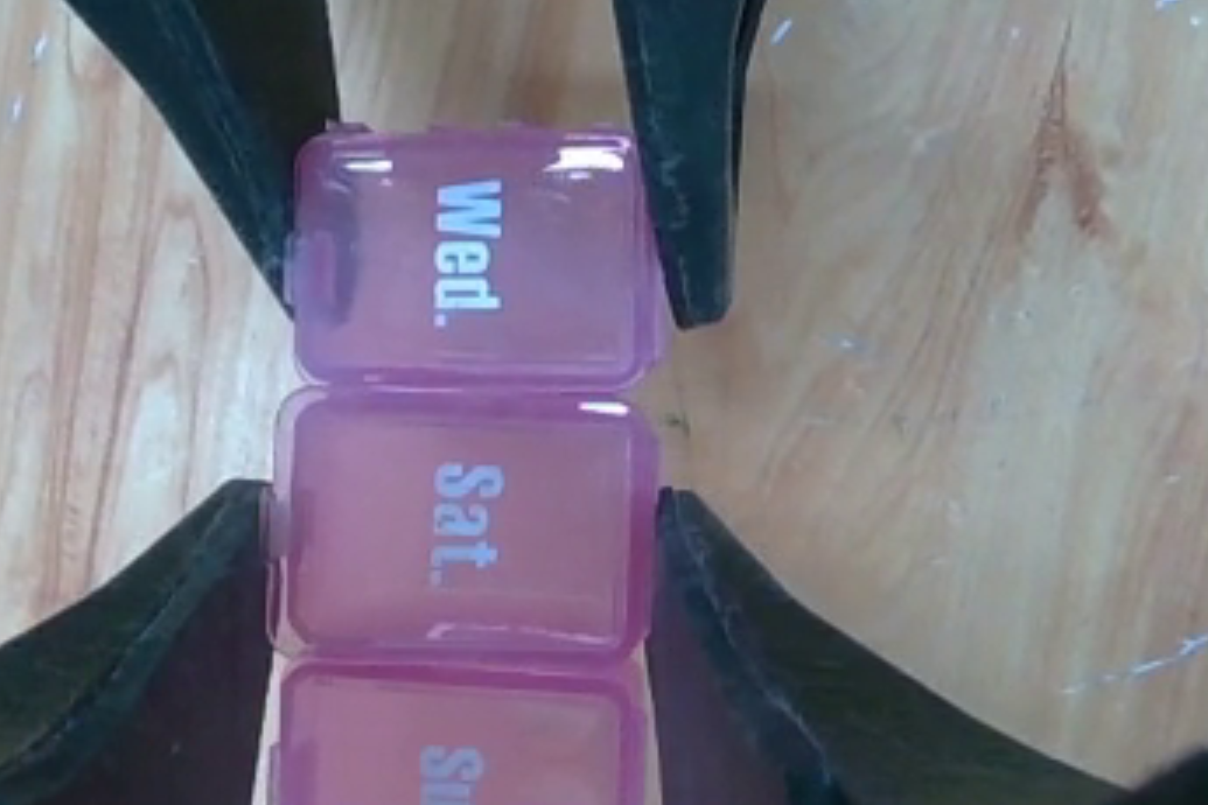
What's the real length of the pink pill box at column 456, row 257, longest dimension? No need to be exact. about 38 millimetres
